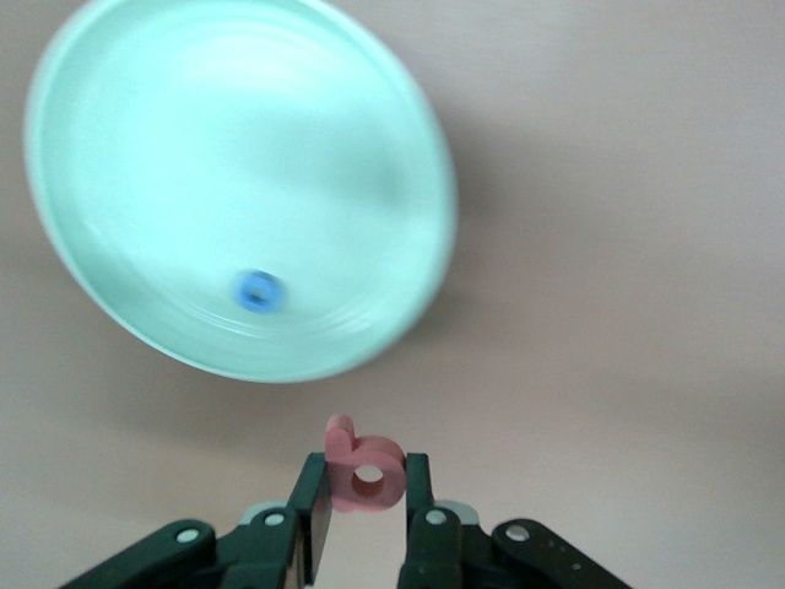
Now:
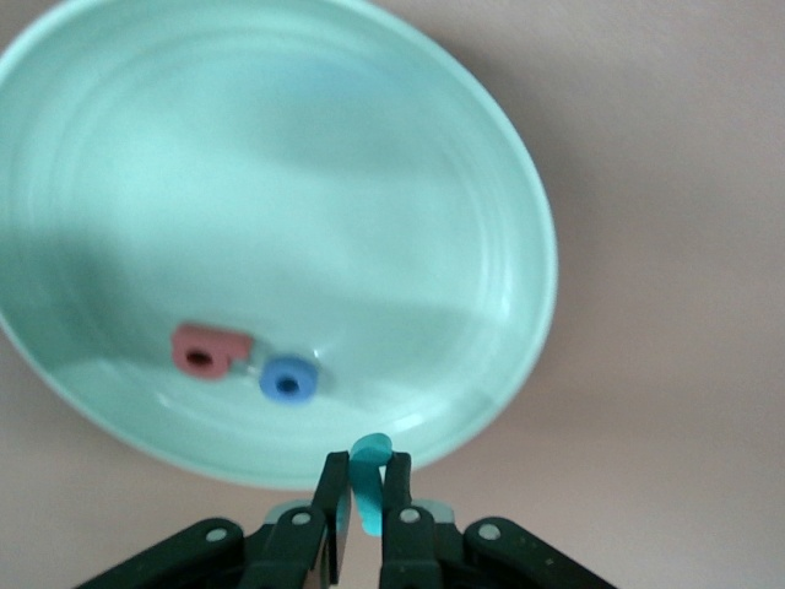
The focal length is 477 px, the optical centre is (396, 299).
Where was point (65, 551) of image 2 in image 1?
[68, 461]
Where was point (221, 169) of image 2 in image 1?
[217, 119]
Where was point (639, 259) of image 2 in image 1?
[527, 202]
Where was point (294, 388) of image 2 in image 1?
[261, 300]
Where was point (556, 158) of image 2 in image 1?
[458, 120]
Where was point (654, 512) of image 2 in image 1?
[566, 438]
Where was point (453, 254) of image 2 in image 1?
[385, 191]
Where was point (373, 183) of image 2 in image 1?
[326, 133]
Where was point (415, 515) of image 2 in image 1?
on the gripper
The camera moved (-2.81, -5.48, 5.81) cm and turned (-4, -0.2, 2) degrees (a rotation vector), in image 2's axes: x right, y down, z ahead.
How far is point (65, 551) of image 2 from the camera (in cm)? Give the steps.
Same point in image 1: (68, 461)
Lens distortion: small
Corrected for the turn = (68, 461) rotated by (4, 0.2, -2) degrees = (83, 435)
Shift in y = 435 - 551 = -116 px
Pixels from centre = 435 - 299 = 136 px
Depth = (focal length * move down - pixels from centre * move ahead) / shift = (477 * (-5.48) - 136 * 5.81) / (-116) = (-2613.96 - 790.16) / (-116) = -3404.12 / (-116) = 29.3 cm
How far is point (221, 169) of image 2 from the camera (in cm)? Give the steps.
Same point in image 1: (217, 119)
Lens distortion: small
Corrected for the turn = (217, 119) rotated by (4, 0.2, -2) degrees = (207, 87)
Shift in y = 87 - 169 = -82 px
Pixels from centre = 87 - 299 = -212 px
Depth = (focal length * move down - pixels from centre * move ahead) / shift = (477 * (-5.48) - (-212) * 5.81) / (-82) = (-2613.96 - (-1231.72)) / (-82) = -1382.24 / (-82) = 16.9 cm
